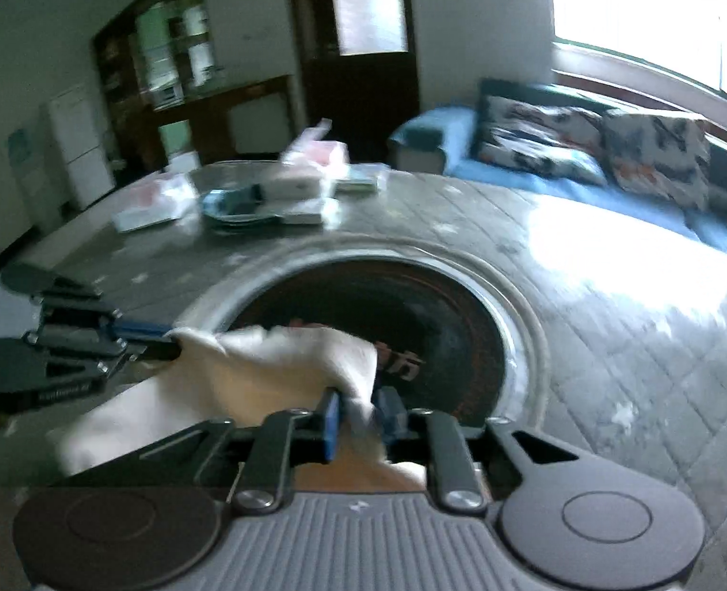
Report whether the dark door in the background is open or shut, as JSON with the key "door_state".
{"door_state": "shut"}
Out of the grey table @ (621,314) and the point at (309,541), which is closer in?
The point at (309,541), by the look of it.
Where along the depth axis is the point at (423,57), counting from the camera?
I'd estimate 170.7 cm.
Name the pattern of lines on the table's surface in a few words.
Diagonal criss-cross diamond pattern
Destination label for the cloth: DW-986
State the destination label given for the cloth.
The cloth's destination label is DW-986.
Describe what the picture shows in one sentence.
A black robot gripper holds a pale cloth over a grey table with a dark round panel, while another gripper reaches in from the left and a blue sofa stands in the background.
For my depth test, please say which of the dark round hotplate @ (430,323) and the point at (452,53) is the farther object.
It's the point at (452,53).
